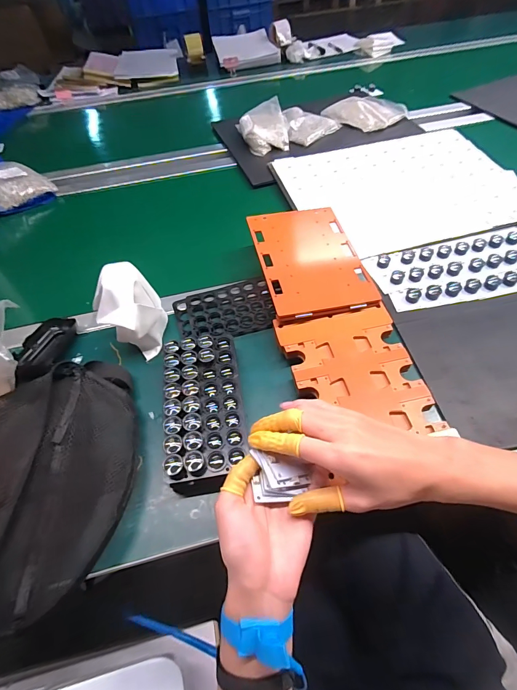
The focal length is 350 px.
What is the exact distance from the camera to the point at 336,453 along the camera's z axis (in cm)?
28.4

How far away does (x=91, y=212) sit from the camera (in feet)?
2.869

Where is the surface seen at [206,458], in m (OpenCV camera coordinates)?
(-0.060, 0.130, 0.402)

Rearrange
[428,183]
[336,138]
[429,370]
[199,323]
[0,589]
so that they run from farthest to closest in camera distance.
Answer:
1. [336,138]
2. [428,183]
3. [199,323]
4. [429,370]
5. [0,589]

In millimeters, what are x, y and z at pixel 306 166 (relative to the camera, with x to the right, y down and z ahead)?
(112, -414, 808)

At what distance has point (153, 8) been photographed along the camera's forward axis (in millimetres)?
1938

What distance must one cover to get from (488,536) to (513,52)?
1.793 metres

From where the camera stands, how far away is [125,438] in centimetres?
43.5

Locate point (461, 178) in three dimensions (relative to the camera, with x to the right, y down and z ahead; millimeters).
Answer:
(436, -356, 751)

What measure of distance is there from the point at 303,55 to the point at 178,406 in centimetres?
135.2

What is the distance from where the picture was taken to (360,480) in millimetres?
283

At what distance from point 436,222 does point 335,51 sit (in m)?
1.031

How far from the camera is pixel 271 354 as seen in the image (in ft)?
1.778

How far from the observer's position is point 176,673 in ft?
1.385

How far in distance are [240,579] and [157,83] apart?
1.467m

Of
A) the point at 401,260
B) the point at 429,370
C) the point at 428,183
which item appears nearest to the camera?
the point at 429,370

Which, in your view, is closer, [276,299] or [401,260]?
[276,299]

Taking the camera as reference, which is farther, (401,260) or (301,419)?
(401,260)

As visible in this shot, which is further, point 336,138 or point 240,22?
point 240,22

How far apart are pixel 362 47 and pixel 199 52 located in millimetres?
577

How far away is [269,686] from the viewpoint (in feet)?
0.882

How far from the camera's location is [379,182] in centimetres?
76.8

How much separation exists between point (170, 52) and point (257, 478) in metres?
1.538
